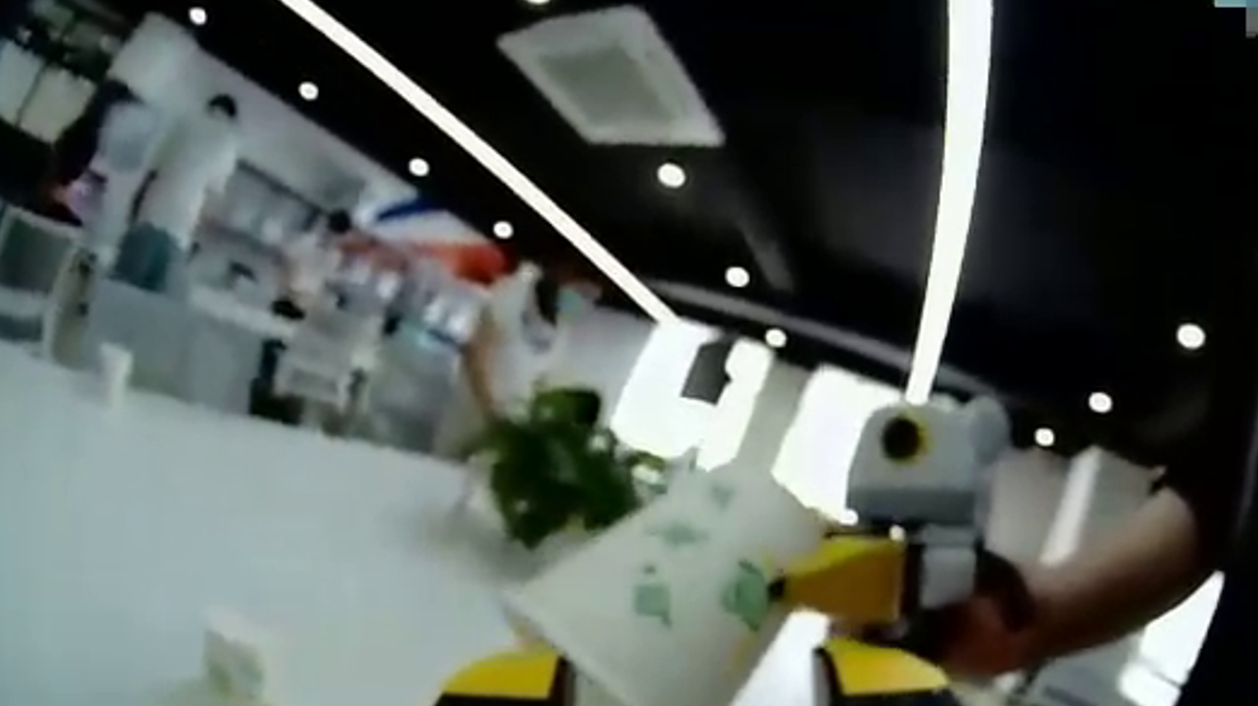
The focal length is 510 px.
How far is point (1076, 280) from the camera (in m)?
2.425
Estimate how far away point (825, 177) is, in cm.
280.2
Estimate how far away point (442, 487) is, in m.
1.088
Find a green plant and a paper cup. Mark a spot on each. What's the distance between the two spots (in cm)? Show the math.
Green plant: at (562, 471), depth ≈ 76.2 cm
Paper cup: at (659, 610), depth ≈ 12.5 cm
Offset across the image ≈ 17.7 cm
Depth offset = 76.2 − 12.5 = 63.7 cm
Straight-line distance = √(offset across the image² + depth offset²) = √(17.7² + 63.7²) = 66.1 cm
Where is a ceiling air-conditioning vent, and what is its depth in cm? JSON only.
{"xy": [598, 66], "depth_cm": 193.5}
